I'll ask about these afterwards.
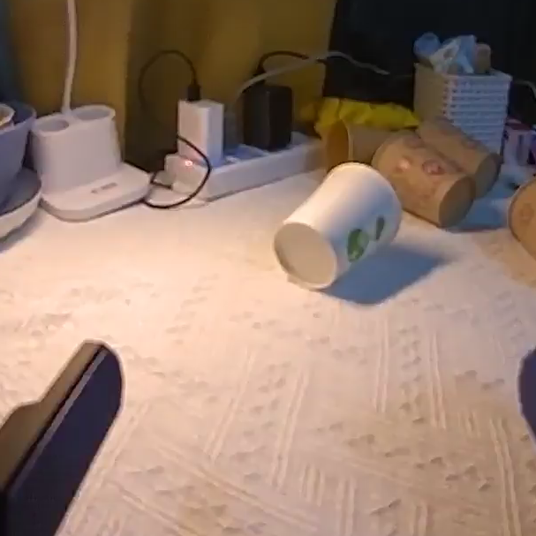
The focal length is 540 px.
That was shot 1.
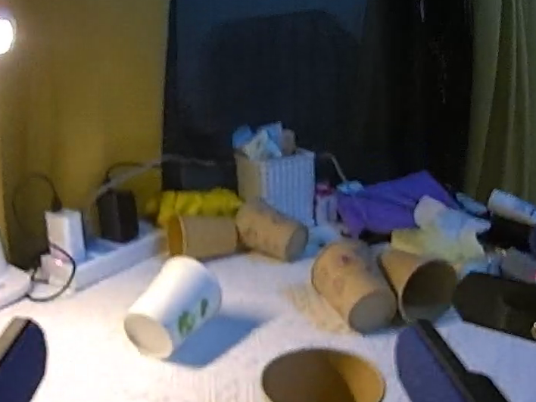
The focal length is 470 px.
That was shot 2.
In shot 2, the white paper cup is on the left.
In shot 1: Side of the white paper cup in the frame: right.
